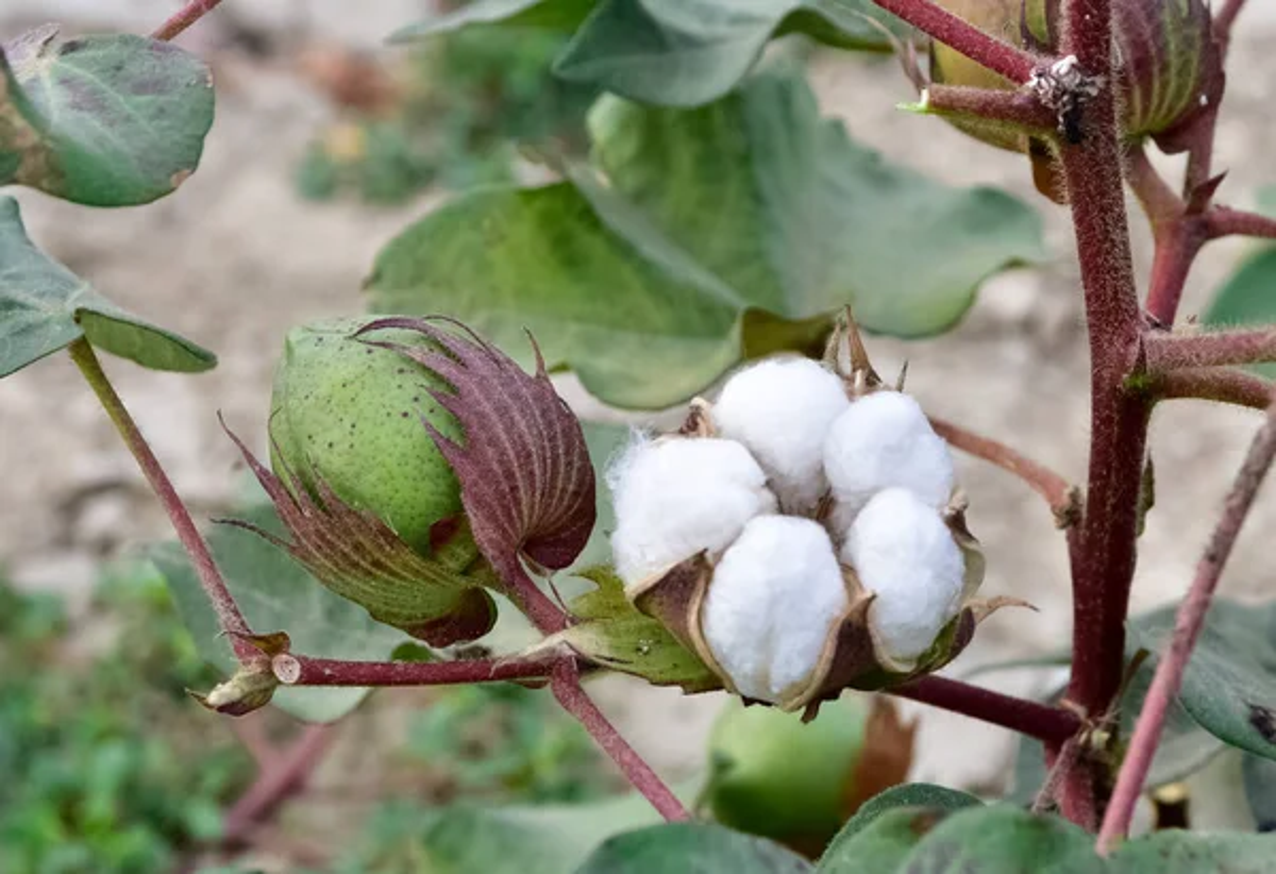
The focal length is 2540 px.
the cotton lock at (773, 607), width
2.0 centimetres

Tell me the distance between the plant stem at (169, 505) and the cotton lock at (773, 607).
10.7 centimetres

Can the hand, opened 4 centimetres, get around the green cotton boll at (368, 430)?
yes

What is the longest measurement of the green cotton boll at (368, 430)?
4.6 centimetres

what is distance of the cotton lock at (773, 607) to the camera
37.3 centimetres

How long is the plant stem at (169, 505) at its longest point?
5.9 centimetres

